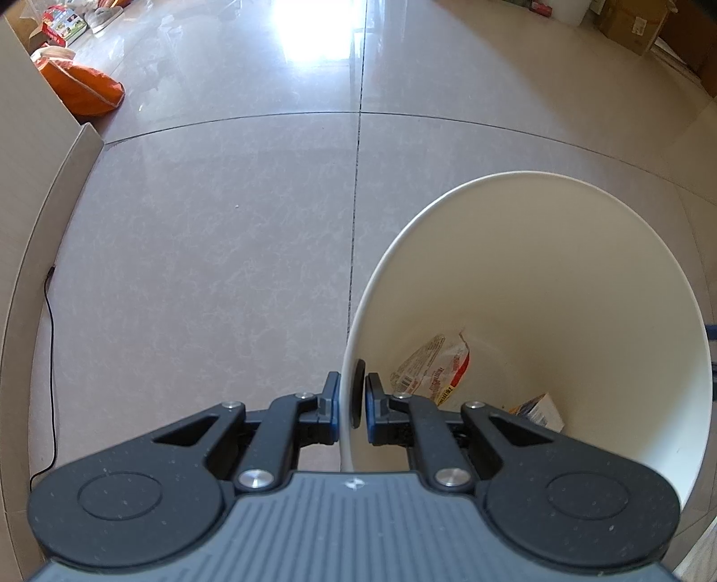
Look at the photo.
point <363, 284> compared to point <373, 40>, nearer:
point <363, 284>
point <348, 162> camera distance (cm):
49
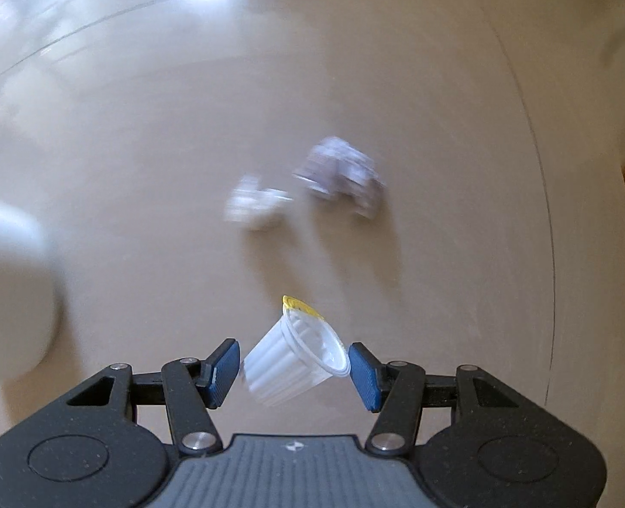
point <431, 506> compared to point <156, 127>, nearer:
point <431, 506>
point <522, 68> camera distance (cm):
30
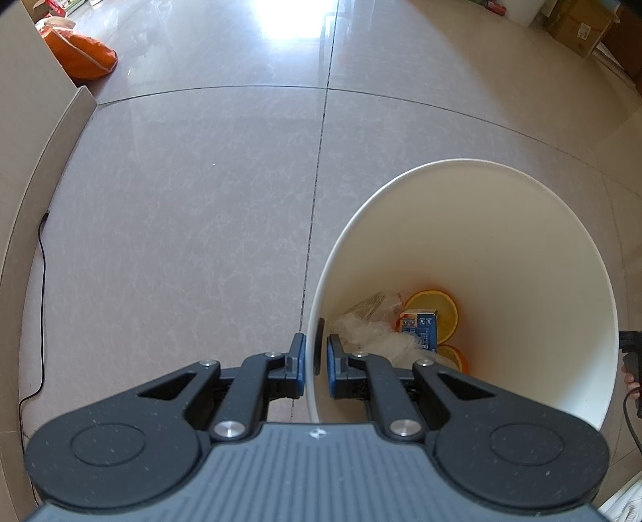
point <179, 117> compared to point <503, 239>, nearer:
point <503, 239>
point <78, 249> camera distance (cm):
41
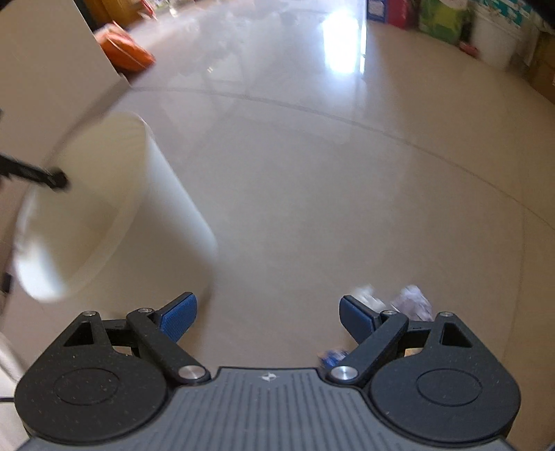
point <398, 261> compared to point <339, 150>, nearer:
point <398, 261>
point <324, 211> camera distance (cm):
45
